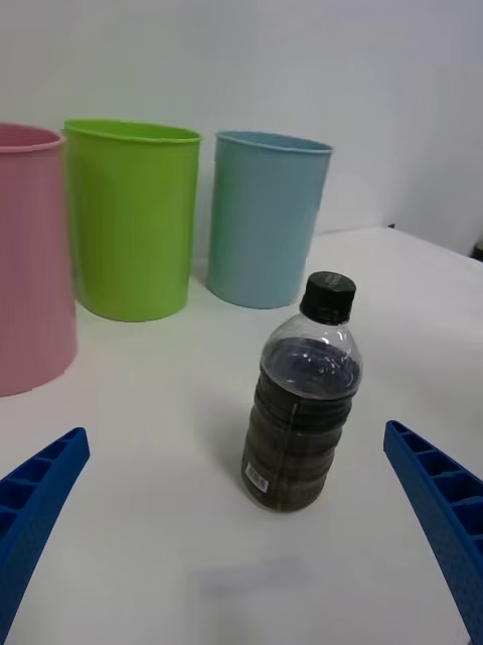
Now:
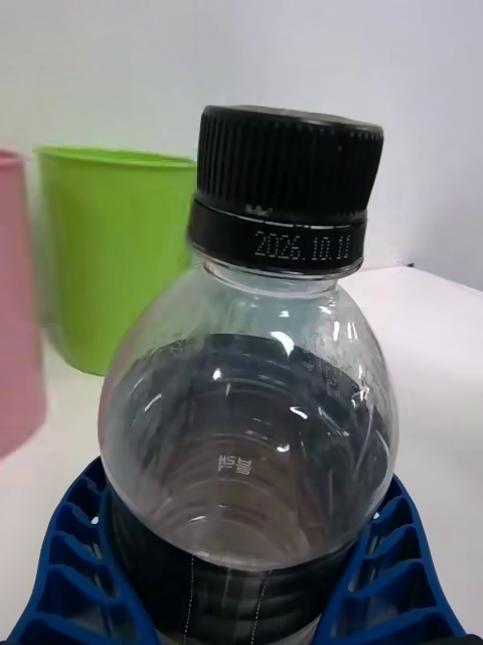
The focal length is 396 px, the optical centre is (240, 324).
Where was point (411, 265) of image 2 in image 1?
[391, 226]
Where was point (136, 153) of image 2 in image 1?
[141, 123]
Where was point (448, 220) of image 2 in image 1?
[425, 183]
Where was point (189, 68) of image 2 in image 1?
[187, 42]
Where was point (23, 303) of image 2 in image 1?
[63, 257]
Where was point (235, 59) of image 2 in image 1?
[229, 33]
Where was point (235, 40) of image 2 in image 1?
[230, 15]
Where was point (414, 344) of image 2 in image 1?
[383, 296]
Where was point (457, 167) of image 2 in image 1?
[435, 133]
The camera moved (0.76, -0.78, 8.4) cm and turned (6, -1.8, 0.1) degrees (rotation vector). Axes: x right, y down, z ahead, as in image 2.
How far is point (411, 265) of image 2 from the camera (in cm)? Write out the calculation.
Same point in image 1: (391, 226)
Lens distortion: small
Corrected for the turn = (391, 226) rotated by (-6, 1.8, -0.1) degrees = (402, 268)
Disparity in x = 402 - 411 = -9 px, too small to triangulate
Depth ≈ 96.6 cm
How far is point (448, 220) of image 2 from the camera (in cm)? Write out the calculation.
Same point in image 1: (425, 183)
Lens distortion: small
Corrected for the turn = (425, 183) rotated by (-6, 1.8, -0.1) degrees = (434, 226)
Disparity in x = 434 - 448 = -14 px
Pixels from centre = 434 - 240 = 194 px
Depth = (focal length × move right - pixels from centre × move ahead) / disparity = (396 × 0.76 - 194 × 8.4) / (-14) = (300.96 - 1629.6) / (-14) = -1328.64 / (-14) = 94.9 cm
